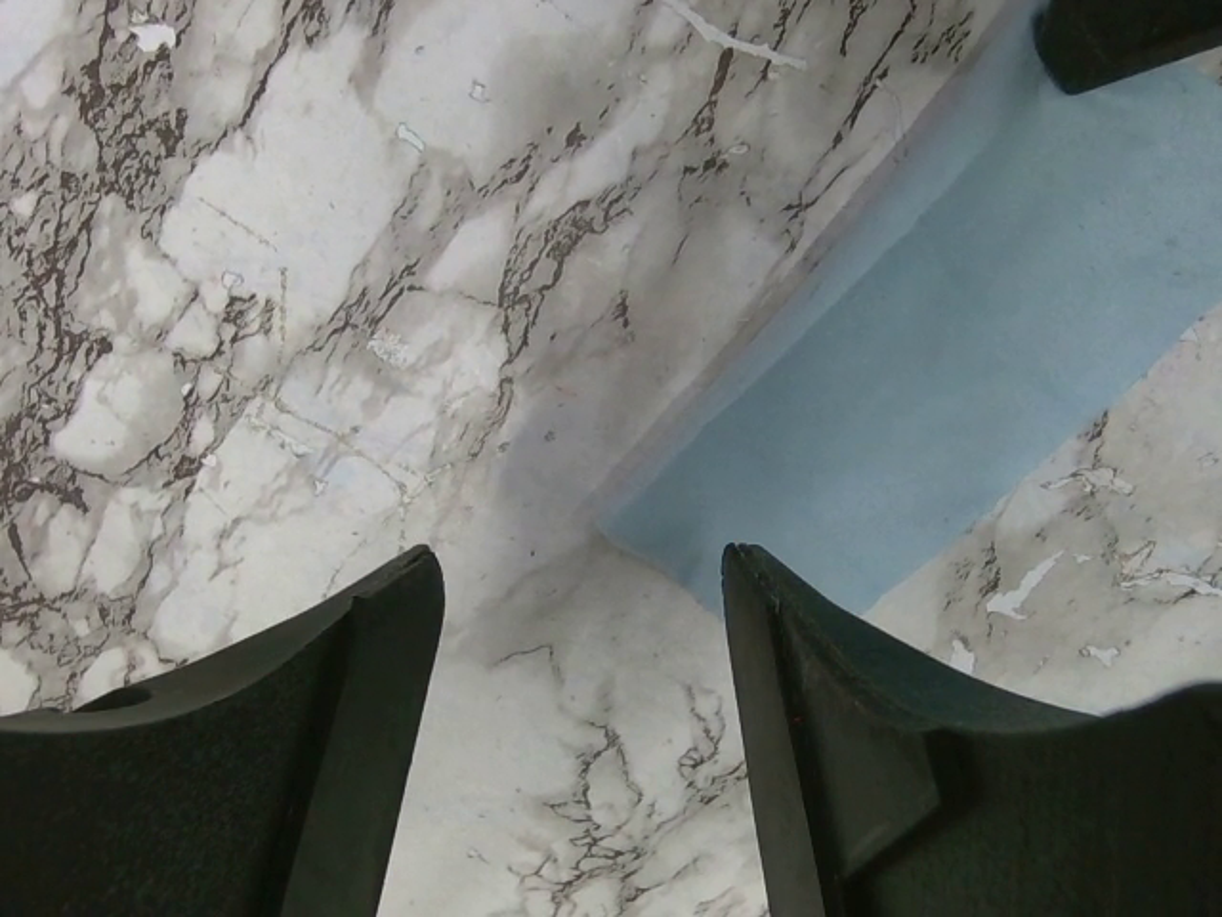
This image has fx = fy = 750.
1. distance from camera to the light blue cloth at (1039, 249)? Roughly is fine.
0.15 m
